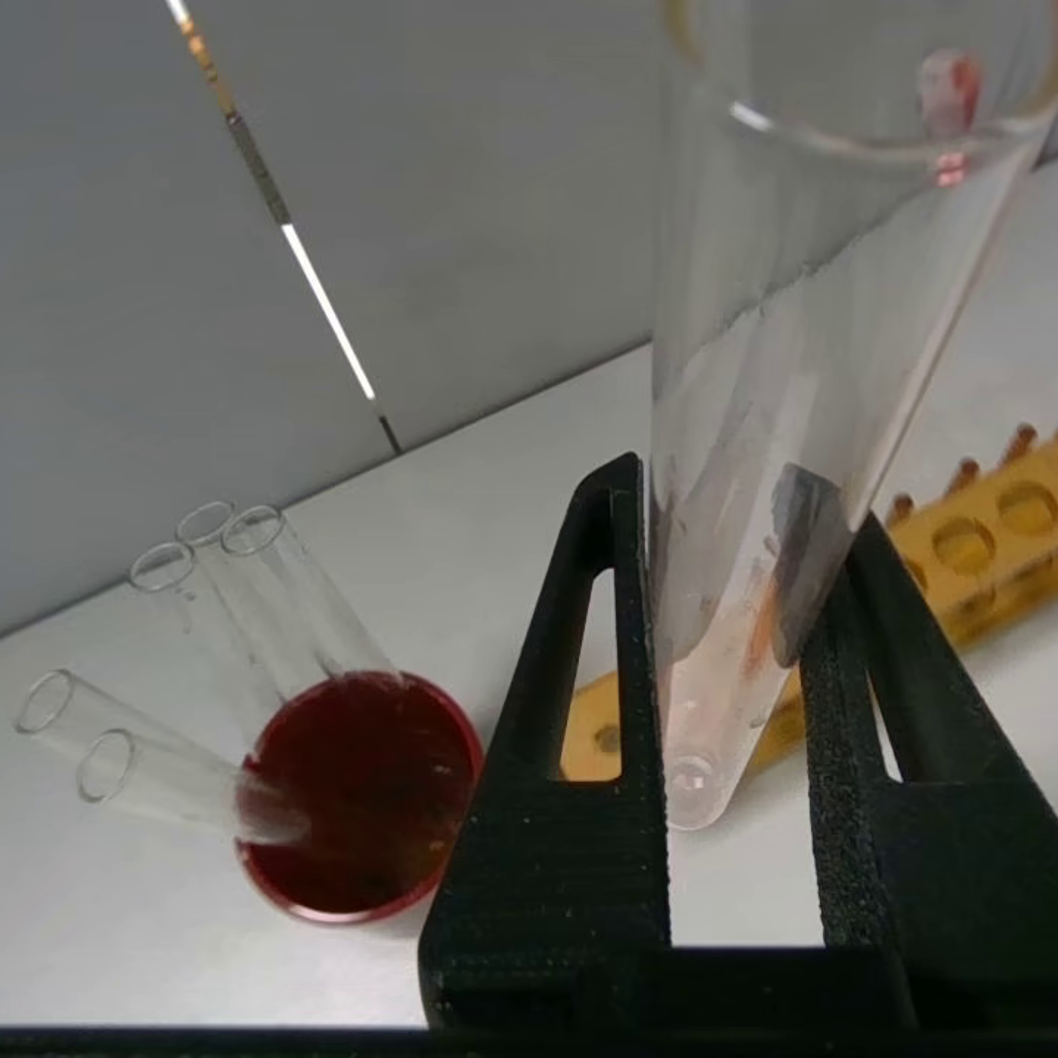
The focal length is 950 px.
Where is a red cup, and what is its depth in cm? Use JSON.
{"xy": [369, 751], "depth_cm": 34.6}
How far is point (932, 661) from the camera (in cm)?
9.3
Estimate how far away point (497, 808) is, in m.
0.08
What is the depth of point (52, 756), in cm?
41.1
